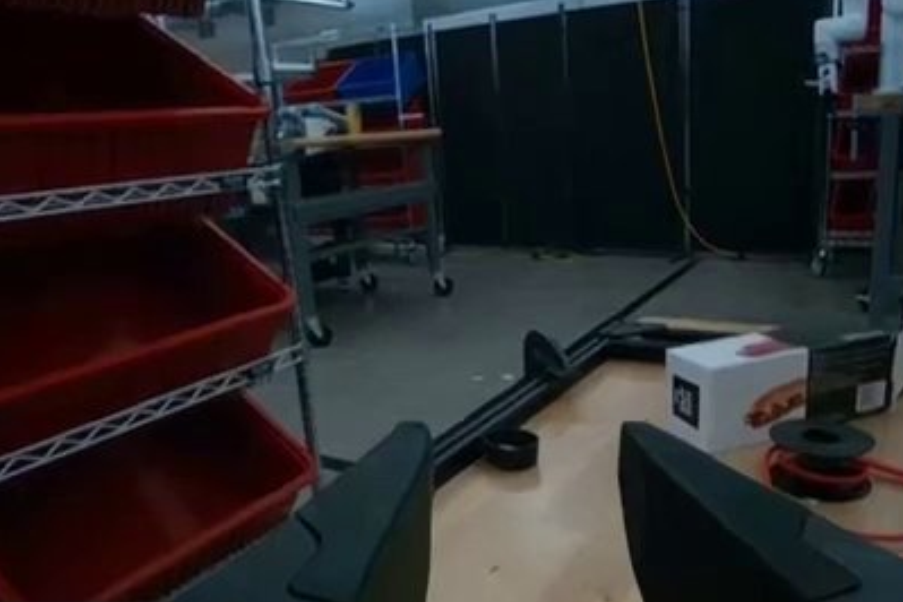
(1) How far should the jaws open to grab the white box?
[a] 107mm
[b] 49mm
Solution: [a] 107mm
